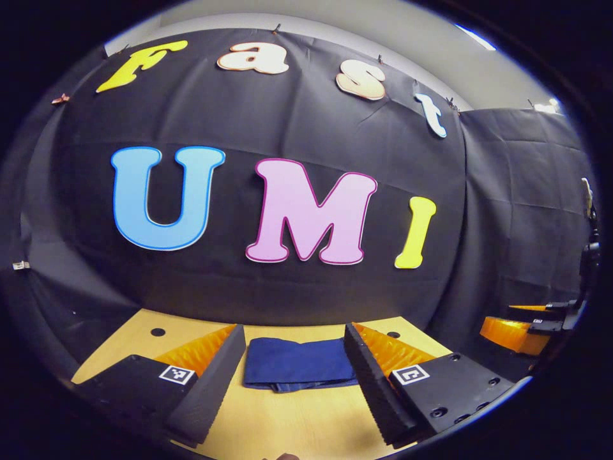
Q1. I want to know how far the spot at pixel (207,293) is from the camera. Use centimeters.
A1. 54 centimeters

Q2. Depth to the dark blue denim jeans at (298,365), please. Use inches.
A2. 18 inches

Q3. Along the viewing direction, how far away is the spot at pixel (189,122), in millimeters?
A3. 436 millimeters

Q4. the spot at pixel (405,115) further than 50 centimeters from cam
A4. yes

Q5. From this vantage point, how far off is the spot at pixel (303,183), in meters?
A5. 0.55 meters

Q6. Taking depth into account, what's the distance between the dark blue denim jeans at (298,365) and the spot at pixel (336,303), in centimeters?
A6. 28 centimeters

